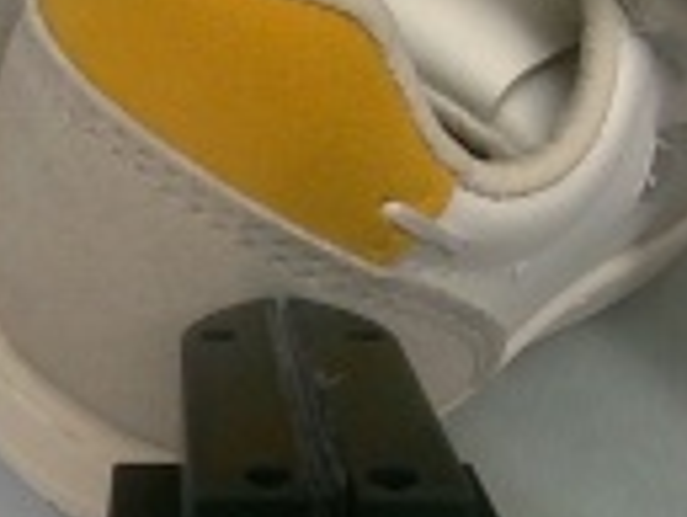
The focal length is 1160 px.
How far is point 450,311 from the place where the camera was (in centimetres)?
11.4

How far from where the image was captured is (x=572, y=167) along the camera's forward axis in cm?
10.5

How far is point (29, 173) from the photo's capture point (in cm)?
12.0

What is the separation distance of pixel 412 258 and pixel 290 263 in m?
0.011

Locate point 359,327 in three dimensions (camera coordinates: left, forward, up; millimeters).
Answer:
(-1, 104, -6)

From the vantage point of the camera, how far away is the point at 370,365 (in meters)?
0.096

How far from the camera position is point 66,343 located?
0.114 metres

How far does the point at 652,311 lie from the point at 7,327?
0.371 ft

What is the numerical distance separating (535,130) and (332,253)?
0.022 m

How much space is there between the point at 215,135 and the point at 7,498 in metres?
0.063

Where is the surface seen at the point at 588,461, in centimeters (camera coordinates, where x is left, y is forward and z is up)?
(-3.5, 17.4, -3.0)

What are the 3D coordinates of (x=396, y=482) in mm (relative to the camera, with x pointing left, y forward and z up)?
(-3, 81, -16)

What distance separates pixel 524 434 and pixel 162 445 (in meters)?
0.070

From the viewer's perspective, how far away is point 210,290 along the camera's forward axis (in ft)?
0.344

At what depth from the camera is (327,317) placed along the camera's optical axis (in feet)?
0.348

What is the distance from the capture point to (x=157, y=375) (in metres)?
0.113

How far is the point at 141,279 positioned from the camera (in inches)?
4.11

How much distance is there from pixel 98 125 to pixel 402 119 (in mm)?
34
